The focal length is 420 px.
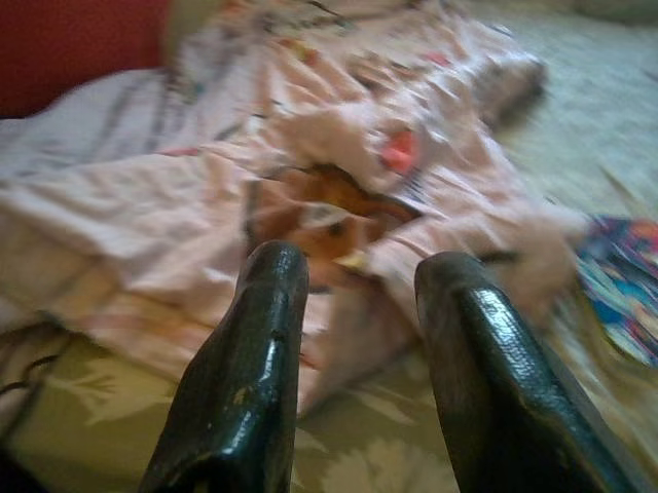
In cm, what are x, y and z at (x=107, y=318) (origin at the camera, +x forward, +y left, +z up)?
(30.7, 16.7, -5.5)

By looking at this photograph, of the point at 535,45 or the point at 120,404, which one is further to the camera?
the point at 535,45

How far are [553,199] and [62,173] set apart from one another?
1.712 feet

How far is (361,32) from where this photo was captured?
0.925 m

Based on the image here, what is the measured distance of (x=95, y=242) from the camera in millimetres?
303

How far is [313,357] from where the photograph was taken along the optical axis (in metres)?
0.289

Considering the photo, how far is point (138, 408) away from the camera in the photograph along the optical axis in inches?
11.66

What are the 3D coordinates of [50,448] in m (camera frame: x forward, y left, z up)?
(0.295, 0.202, -0.147)

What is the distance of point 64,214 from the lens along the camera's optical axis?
303 mm

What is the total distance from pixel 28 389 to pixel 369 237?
29.4 centimetres

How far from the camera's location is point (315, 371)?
264 mm

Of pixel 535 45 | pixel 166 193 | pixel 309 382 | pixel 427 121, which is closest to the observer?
pixel 309 382

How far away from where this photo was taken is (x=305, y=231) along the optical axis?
15.32 inches

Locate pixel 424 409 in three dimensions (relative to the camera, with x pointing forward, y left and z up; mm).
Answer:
(302, -69, -121)

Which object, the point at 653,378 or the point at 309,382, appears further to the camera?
the point at 653,378

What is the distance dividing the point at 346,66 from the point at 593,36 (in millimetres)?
778

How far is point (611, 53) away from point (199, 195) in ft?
3.502

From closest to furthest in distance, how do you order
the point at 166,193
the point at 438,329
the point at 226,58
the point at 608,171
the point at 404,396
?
the point at 438,329
the point at 404,396
the point at 166,193
the point at 608,171
the point at 226,58

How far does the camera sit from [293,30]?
89.0 centimetres

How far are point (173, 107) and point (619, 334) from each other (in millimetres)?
564

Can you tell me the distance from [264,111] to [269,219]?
0.914 ft

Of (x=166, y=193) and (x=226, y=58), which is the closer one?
(x=166, y=193)

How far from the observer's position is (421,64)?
79.1 cm
